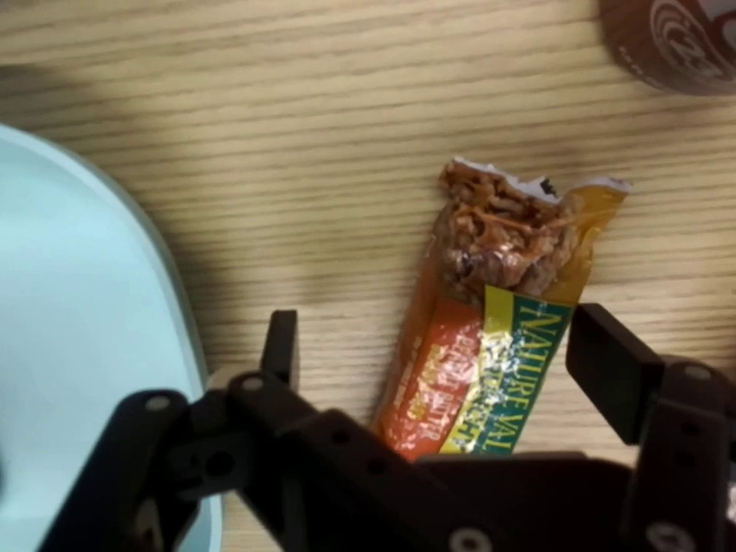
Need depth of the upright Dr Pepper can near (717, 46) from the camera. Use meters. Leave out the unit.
0.110
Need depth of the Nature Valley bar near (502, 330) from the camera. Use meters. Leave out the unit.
0.155
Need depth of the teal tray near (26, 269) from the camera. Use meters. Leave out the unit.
0.184
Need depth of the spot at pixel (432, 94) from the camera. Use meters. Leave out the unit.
0.165
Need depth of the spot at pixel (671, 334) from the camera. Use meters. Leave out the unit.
0.184
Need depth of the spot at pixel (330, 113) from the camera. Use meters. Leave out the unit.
0.168
